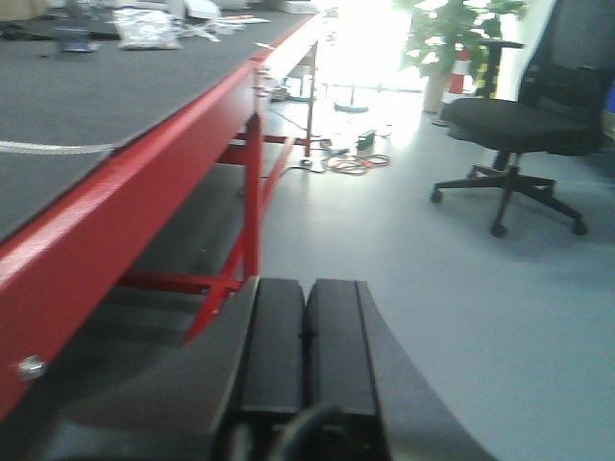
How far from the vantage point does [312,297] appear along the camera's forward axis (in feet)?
0.36

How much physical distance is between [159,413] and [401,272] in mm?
1699

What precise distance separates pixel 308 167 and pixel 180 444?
98.70 inches

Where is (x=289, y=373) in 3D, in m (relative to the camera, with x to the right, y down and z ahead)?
(-0.001, 0.029, 0.085)

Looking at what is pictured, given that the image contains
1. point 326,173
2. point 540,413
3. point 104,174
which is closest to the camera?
point 104,174

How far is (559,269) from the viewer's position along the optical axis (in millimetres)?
1776

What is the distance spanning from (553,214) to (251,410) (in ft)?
7.88

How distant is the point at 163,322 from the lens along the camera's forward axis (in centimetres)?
140.2

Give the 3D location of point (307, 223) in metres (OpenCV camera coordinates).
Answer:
(0.046, 0.059, 1.995)

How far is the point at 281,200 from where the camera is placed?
7.170 feet

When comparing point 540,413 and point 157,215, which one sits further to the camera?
point 540,413

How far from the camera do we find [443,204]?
222.1cm

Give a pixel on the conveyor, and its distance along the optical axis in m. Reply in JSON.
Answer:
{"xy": [115, 106], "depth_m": 0.656}

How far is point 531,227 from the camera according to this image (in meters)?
2.06

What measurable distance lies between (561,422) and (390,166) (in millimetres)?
1668

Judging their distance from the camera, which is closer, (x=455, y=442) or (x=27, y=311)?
(x=455, y=442)

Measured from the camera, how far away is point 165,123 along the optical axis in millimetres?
607

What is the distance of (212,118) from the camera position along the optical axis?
2.389 feet
